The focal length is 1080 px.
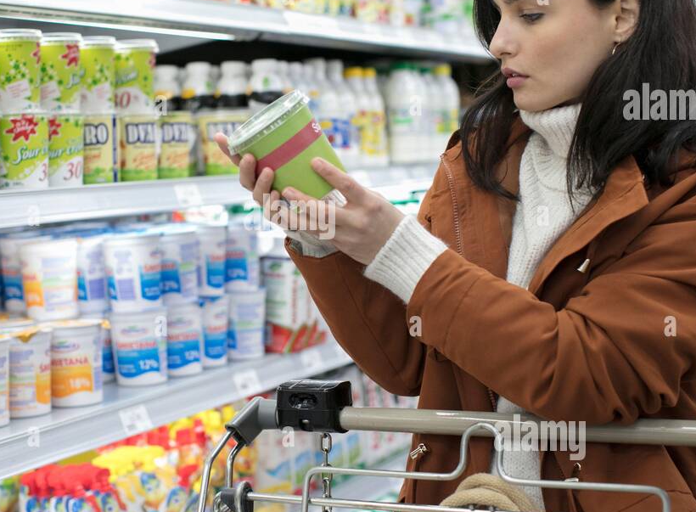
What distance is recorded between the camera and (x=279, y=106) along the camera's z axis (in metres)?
1.27

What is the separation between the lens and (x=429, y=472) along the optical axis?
136 cm

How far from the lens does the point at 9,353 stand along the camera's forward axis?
77.2 inches

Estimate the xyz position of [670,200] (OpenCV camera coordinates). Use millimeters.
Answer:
(385, -66, 1314)

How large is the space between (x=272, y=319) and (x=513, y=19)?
4.54 feet

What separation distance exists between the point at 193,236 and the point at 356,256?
116 cm

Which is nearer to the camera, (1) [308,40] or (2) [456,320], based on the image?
(2) [456,320]

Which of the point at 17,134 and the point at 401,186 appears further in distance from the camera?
the point at 401,186

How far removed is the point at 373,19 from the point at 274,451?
1.22m

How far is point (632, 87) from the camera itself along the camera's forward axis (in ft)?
4.46

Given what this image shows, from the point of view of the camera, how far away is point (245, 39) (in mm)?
3011

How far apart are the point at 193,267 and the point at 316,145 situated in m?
1.17

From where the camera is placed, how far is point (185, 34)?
287cm

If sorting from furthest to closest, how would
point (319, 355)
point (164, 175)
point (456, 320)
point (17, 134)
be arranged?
point (319, 355), point (164, 175), point (17, 134), point (456, 320)

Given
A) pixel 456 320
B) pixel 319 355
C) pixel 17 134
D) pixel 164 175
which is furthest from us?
pixel 319 355

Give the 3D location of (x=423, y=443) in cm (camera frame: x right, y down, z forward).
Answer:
(10, 24, 142)

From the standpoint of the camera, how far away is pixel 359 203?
1.26 meters

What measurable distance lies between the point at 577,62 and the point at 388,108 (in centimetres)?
192

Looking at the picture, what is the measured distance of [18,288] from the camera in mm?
2235

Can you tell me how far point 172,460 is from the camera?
2.58m

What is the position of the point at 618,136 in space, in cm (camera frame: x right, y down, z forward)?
(33, -15, 136)

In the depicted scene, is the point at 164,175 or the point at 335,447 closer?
the point at 164,175

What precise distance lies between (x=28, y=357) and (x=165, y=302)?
1.36 feet
